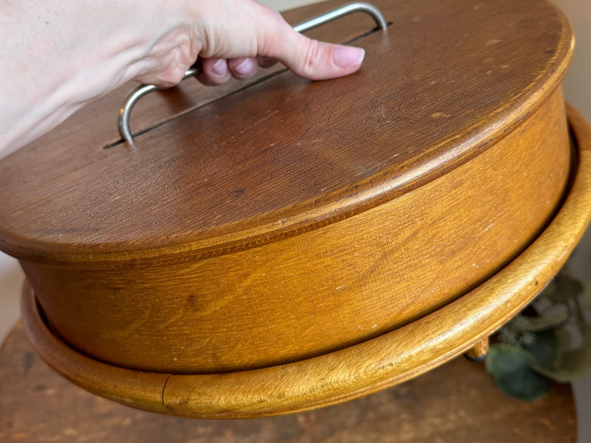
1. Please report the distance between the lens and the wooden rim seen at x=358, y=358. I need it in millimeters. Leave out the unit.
397
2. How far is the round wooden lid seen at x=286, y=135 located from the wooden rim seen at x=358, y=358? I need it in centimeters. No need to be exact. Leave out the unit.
12
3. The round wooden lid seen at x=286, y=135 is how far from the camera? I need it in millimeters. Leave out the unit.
445
